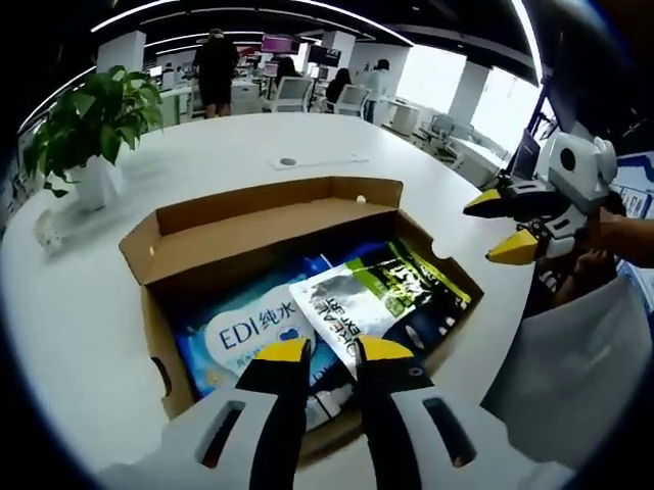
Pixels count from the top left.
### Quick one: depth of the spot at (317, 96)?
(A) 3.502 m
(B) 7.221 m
A

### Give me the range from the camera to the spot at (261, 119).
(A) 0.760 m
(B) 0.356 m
A

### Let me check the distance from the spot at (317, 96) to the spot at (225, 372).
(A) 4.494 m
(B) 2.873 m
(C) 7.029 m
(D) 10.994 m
A

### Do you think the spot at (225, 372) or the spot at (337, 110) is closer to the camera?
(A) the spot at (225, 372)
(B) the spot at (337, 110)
A

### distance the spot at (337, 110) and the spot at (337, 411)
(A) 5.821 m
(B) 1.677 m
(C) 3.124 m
C

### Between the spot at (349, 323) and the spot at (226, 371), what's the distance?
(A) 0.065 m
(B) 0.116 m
B

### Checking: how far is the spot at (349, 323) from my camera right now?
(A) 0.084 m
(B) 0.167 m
B

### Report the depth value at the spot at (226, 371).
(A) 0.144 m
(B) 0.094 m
A

